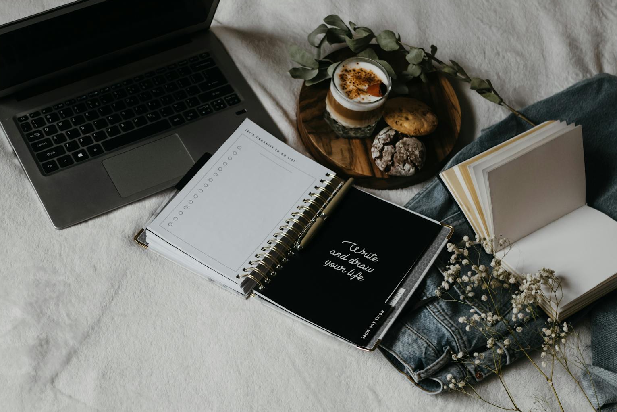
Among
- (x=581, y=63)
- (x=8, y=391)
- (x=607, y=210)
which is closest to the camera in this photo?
(x=8, y=391)

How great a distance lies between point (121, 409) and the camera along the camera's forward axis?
0.77 meters

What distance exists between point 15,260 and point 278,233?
0.35 metres

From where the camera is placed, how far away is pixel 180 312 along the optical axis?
83 centimetres

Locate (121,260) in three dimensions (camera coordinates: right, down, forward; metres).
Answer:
(-0.25, 0.07, 0.84)

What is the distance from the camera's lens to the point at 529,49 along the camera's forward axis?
110 centimetres

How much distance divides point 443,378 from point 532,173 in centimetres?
30

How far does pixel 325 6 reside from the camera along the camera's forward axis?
3.53ft

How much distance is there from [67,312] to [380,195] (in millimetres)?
468

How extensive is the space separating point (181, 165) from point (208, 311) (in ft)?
0.70

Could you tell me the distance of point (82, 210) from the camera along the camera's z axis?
0.84 metres

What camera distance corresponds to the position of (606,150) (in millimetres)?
960

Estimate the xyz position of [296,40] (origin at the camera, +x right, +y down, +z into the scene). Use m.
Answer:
(-0.02, -0.28, 1.05)

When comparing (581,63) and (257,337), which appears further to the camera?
(581,63)

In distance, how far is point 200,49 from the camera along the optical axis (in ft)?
3.20

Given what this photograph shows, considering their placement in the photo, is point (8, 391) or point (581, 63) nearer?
point (8, 391)

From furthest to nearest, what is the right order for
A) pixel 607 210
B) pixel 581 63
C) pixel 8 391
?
pixel 581 63 → pixel 607 210 → pixel 8 391

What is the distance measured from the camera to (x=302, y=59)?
96 centimetres

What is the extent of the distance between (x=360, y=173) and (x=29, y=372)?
51 cm

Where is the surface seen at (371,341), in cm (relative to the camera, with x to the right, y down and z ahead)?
(8, 17, 81)

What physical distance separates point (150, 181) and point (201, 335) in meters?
0.23

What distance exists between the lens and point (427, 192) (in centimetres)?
92

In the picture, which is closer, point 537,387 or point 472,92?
point 537,387
